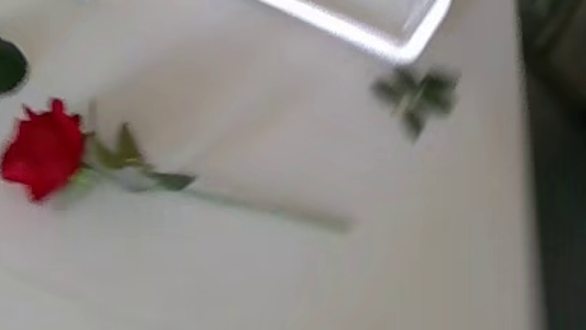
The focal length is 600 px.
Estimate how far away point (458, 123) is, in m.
0.771
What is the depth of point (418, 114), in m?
0.755
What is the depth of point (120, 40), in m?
0.676
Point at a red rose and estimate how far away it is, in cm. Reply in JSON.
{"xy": [47, 152], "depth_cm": 49.0}
